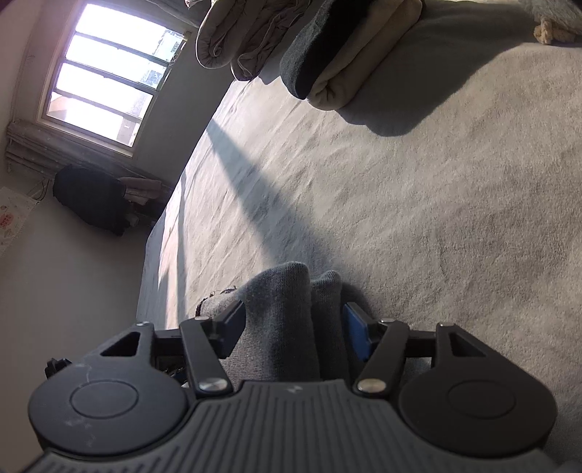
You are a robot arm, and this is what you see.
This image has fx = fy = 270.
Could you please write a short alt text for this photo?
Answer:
A gripper's dark fingers near bunched grey cloth on a fabric-covered surface, with folded cloths and a sunlit window beyond.
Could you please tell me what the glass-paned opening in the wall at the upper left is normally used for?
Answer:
It is a window, normally used to let in daylight and give a view outside.
I want to know how far point [192, 199] is from the camera.
Answer:
88 centimetres
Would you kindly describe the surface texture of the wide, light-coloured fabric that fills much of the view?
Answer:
The fabric looks soft and matte, with fine wrinkles and gentle creases across it.
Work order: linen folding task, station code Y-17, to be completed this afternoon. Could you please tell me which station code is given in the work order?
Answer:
The station code given is Y-17.
Estimate depth: the point at [91, 197].
Answer:
210 centimetres
distance from camera to point [514, 211]?
Answer:
11 centimetres
